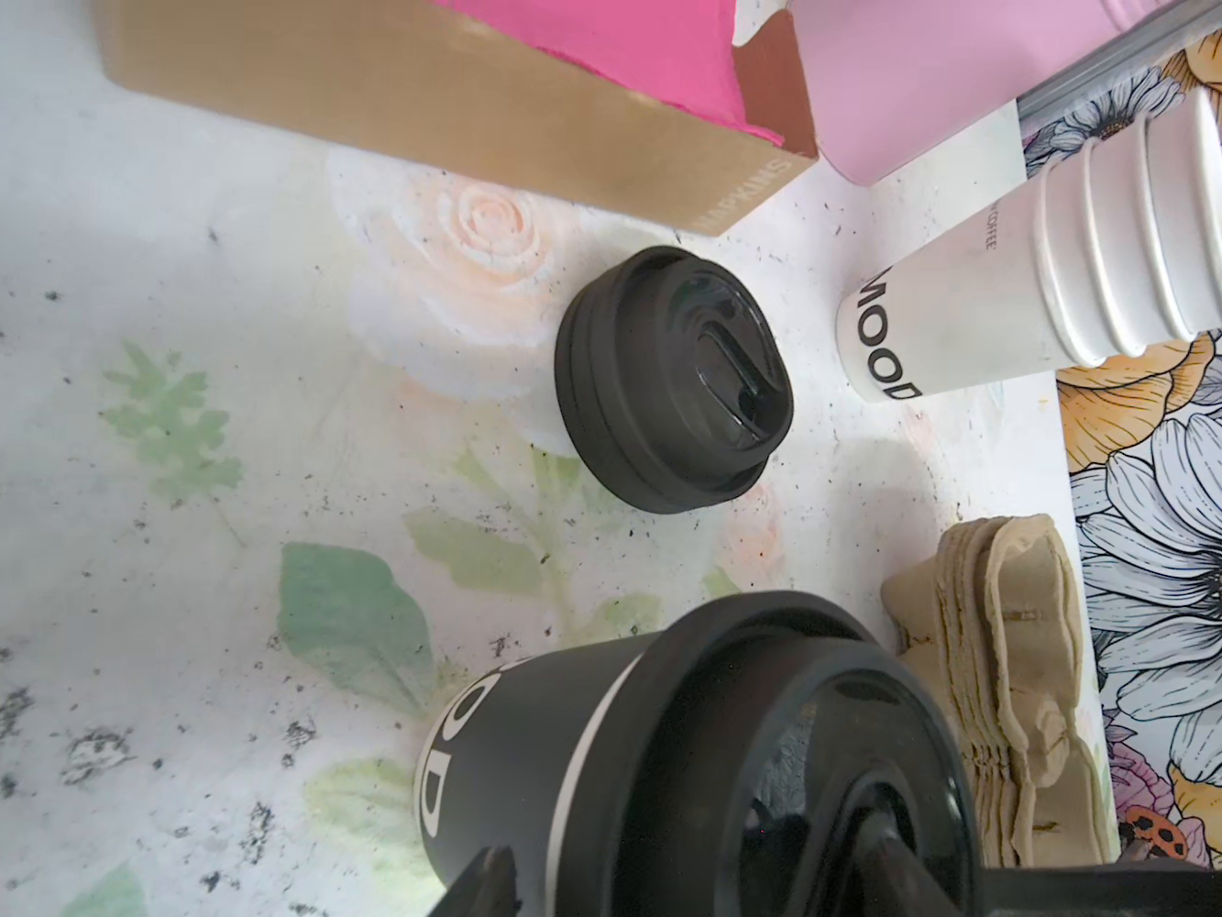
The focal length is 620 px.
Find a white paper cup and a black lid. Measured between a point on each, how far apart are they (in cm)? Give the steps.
White paper cup: at (1186, 166), depth ~ 22.1 cm
Black lid: at (673, 392), depth ~ 19.7 cm
Offset in the image plane ~ 20.1 cm
Depth offset = 22.1 - 19.7 = 2.4 cm
Distance = sqrt(offset in the image plane**2 + depth offset**2) = sqrt(20.1**2 + 2.4**2) = 20.2 cm
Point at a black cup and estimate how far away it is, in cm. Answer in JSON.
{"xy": [673, 769], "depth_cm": 8.5}
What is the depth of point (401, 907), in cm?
16.3
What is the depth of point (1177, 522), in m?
0.597
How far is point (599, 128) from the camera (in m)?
0.191
